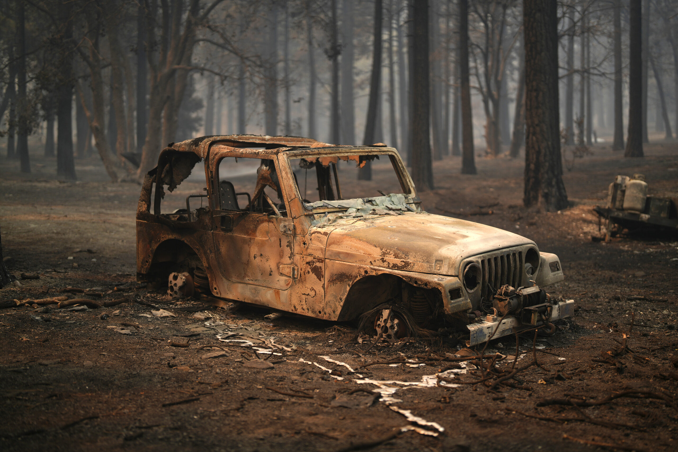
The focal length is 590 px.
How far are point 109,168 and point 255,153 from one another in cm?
1861

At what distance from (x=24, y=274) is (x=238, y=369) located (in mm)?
4459

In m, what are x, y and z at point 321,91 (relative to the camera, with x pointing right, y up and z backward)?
(-2.16, 16.67, -73.69)

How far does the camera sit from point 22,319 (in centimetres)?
590

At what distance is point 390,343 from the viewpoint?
532cm

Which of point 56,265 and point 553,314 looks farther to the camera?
point 56,265

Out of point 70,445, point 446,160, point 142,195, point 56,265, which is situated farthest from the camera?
point 446,160

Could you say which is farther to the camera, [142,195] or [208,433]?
[142,195]

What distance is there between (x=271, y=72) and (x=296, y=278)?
23.0 m

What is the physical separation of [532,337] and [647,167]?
15.1 metres

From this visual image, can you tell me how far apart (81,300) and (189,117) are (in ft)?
124

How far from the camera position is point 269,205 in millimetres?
7297

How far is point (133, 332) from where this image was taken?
5.85 m

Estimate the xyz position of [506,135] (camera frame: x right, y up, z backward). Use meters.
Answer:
(12.06, 6.54, -42.75)

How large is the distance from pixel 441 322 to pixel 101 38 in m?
32.6

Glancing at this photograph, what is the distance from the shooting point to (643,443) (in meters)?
3.44

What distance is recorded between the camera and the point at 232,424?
12.2ft

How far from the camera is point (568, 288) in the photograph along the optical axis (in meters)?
8.05

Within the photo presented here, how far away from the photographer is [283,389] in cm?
439

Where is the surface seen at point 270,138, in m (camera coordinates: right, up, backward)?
(-0.77, 0.99, -6.70)

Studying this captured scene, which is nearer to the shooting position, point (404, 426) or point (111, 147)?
point (404, 426)

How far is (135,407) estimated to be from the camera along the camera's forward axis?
3920 millimetres

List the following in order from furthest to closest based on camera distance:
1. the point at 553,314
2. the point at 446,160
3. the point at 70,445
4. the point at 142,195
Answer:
the point at 446,160 > the point at 142,195 > the point at 553,314 > the point at 70,445
